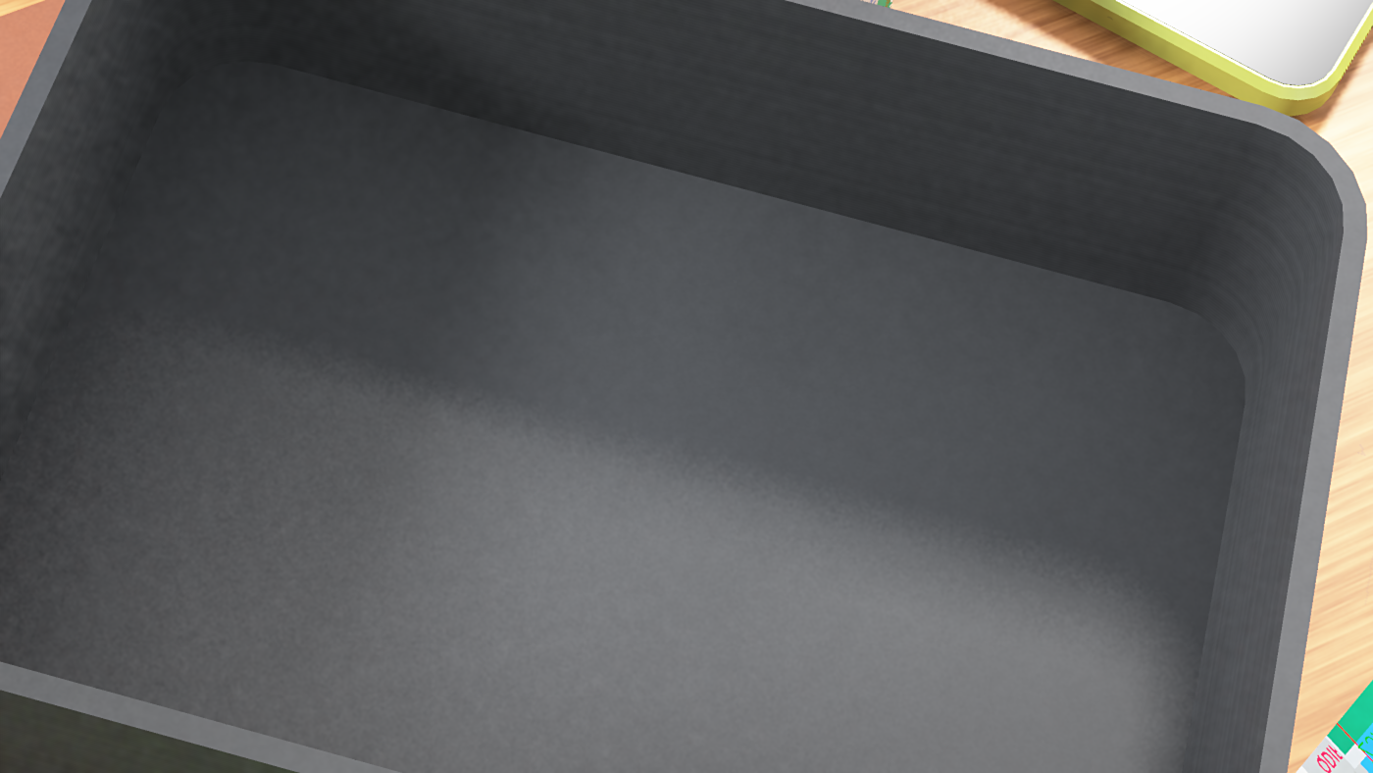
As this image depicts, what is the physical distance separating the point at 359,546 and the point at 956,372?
0.103 metres

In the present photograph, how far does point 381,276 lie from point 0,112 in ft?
0.240

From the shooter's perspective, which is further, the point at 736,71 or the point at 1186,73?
the point at 1186,73

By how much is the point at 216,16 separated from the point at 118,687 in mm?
117

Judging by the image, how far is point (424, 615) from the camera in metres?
0.415

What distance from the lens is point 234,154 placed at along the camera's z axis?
17.80 inches

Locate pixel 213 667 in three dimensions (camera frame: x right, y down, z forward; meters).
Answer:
(-0.072, 0.043, 0.408)

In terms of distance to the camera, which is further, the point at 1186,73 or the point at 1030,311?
the point at 1186,73

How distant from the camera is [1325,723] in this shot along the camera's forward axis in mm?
424

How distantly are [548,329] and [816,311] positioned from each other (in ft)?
0.148

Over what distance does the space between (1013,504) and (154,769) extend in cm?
14.9

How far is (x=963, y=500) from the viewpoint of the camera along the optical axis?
0.433 meters

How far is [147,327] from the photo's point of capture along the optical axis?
0.435 meters

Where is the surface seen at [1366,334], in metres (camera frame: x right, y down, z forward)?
(0.117, -0.009, 0.460)

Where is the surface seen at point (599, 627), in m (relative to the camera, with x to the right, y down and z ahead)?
(-0.014, 0.038, 0.417)

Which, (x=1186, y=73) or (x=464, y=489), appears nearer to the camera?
(x=464, y=489)

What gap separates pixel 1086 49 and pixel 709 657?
0.463 ft

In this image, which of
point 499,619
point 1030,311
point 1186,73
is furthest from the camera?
point 1186,73

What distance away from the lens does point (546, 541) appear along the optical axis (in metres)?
0.423

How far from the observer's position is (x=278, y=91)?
18.08 inches

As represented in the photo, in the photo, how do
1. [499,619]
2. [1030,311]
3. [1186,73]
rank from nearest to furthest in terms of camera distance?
[499,619], [1030,311], [1186,73]

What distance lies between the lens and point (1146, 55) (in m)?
0.484

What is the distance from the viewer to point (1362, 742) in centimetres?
33.6
